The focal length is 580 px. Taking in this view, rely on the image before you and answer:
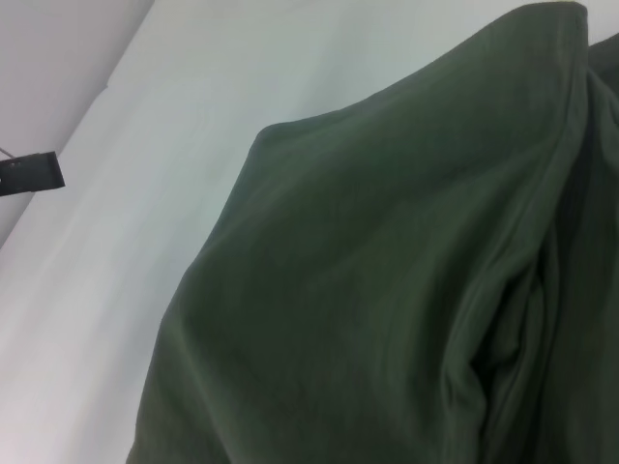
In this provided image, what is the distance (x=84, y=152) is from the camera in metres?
0.804

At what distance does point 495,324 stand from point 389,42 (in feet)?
0.848

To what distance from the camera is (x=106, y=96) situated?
0.876 m

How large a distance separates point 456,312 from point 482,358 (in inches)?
1.00

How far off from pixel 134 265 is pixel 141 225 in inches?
2.00

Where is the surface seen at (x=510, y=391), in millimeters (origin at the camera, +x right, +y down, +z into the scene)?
(74, 59, 224)

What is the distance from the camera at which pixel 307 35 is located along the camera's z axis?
0.529 m

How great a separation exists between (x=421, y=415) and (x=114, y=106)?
710 millimetres

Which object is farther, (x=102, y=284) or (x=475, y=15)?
(x=102, y=284)

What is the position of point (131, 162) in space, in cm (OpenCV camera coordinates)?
(-20.9, -8.2, 67.0)

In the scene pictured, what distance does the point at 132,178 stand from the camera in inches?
25.37

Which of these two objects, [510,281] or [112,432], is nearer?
[510,281]

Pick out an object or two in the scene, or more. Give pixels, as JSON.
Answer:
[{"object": "shirt", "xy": [388, 289]}]

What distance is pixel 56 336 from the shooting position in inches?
22.01

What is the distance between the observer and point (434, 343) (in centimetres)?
25.8

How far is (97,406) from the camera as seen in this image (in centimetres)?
44.1

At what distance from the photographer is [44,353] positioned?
55.7cm

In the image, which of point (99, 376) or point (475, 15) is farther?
point (99, 376)
